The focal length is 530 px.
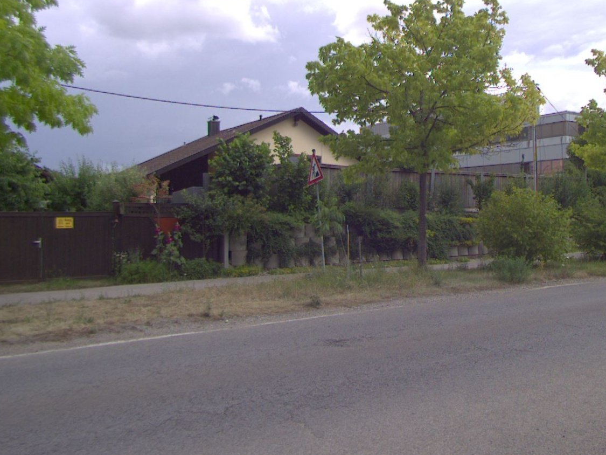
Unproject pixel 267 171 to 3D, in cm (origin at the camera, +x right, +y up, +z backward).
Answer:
(-106, 170, -1691)

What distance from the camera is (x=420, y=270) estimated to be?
11.2m

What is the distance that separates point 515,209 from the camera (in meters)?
12.5

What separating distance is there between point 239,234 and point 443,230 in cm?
751

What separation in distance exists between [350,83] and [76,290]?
699 cm

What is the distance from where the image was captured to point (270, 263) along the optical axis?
1566 cm

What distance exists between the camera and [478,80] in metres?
9.61

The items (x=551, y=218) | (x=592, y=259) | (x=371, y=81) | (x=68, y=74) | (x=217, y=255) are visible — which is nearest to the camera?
(x=68, y=74)

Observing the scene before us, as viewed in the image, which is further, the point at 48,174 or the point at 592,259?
the point at 48,174

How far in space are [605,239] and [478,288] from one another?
6370mm

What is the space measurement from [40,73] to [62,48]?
2.43 feet

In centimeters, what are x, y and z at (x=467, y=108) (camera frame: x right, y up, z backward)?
(347, 242, -1074)

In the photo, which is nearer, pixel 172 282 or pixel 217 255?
pixel 172 282

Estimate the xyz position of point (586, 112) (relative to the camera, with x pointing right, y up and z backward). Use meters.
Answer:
(9.10, 3.54, -15.83)

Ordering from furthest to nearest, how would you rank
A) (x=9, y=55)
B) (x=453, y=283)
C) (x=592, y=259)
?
(x=592, y=259), (x=453, y=283), (x=9, y=55)

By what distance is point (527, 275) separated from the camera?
34.4 ft

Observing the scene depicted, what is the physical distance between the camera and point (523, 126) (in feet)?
37.0

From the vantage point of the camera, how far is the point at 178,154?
3340 centimetres

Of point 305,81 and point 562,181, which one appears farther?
point 562,181

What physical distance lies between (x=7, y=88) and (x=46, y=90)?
1.61 feet

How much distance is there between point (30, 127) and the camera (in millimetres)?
9591

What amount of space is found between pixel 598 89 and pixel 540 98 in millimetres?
7132

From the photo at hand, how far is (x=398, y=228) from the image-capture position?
17615mm
